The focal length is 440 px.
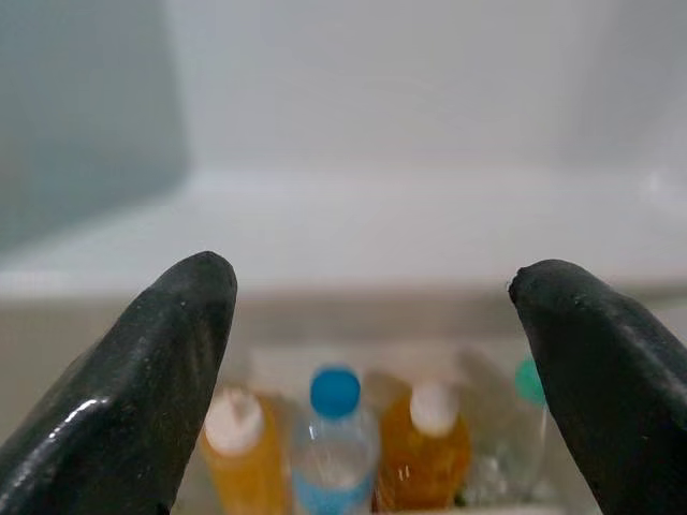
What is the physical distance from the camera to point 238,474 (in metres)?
0.264

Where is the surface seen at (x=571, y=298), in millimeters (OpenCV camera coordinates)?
(42, 9, 78)

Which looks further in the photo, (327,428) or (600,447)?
(327,428)

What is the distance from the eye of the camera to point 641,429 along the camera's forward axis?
6.2 centimetres

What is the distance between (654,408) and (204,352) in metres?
0.072

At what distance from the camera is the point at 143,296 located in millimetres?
73

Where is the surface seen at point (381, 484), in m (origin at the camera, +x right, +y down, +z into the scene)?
(0.026, 0.155, 0.284)

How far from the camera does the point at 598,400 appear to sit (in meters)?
0.071

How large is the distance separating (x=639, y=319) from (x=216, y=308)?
73 millimetres

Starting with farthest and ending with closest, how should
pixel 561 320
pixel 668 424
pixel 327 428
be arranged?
pixel 327 428 > pixel 561 320 > pixel 668 424

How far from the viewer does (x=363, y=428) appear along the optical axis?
0.836 feet

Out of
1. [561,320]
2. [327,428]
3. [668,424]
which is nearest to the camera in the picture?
[668,424]

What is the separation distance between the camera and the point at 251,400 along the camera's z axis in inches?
10.56

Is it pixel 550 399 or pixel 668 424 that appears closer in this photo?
pixel 668 424

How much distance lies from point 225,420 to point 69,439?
0.231 m

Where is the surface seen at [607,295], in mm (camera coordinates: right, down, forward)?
(46, 8, 74)

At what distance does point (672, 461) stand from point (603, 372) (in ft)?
0.050

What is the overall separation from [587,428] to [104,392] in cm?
7.7

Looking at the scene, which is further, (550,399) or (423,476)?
(423,476)

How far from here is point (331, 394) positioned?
243 millimetres

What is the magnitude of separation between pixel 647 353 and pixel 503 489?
12.26 inches

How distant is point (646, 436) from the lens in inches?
2.41

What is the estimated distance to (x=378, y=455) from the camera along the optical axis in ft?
0.901
